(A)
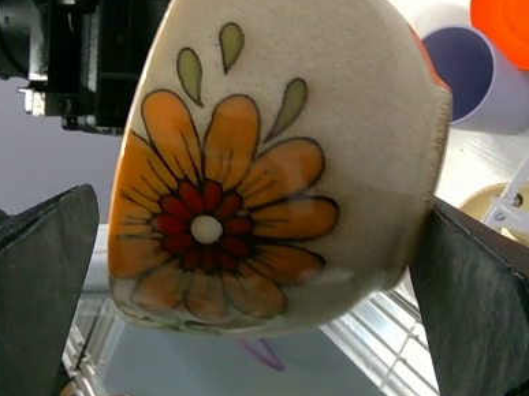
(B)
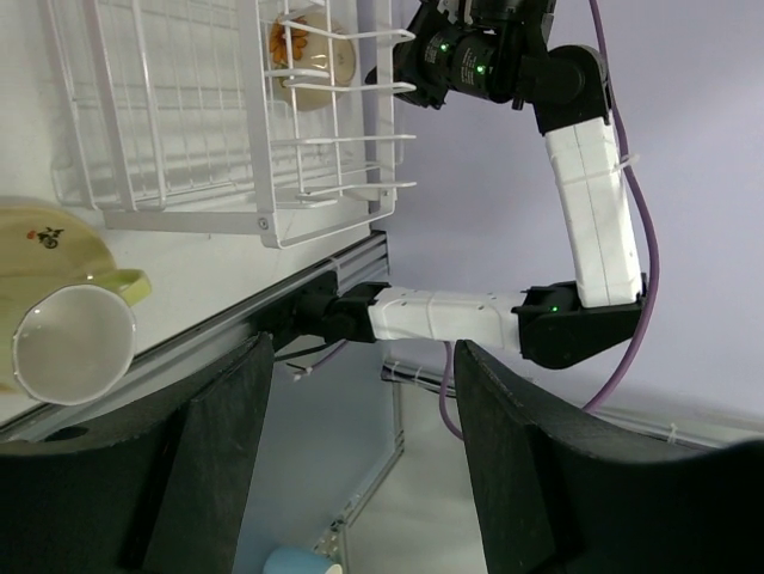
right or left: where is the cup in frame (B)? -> left
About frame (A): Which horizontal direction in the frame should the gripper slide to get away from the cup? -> left
